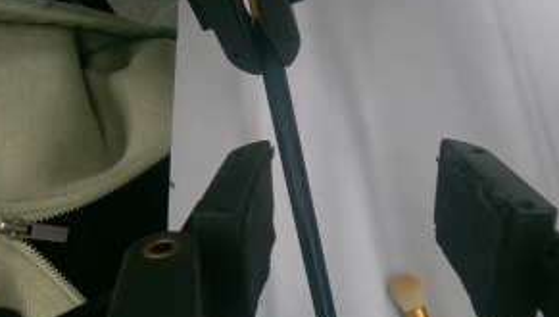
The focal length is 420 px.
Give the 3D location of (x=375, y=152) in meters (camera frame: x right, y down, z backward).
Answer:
(0.045, -0.003, -0.191)

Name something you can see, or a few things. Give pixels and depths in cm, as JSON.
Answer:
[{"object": "makeup brush", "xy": [296, 170], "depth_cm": 13.6}]

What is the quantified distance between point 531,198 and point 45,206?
0.758 feet

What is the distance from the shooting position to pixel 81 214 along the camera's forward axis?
0.784 ft

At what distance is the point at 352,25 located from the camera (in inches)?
8.39

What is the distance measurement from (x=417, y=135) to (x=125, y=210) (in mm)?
169

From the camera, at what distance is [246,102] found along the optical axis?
217 millimetres

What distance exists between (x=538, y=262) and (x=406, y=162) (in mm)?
120

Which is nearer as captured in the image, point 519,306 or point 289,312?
point 519,306

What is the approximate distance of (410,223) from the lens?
0.581 ft

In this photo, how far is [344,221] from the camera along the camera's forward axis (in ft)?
0.608

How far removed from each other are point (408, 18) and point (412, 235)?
0.359 feet

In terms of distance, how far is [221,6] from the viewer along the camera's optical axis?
12.3cm

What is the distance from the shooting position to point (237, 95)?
21.9 cm

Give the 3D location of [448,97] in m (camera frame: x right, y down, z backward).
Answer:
(0.079, -0.029, -0.188)

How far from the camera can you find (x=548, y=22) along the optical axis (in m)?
0.185

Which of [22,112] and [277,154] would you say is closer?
[277,154]

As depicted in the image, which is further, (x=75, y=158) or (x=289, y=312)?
(x=75, y=158)
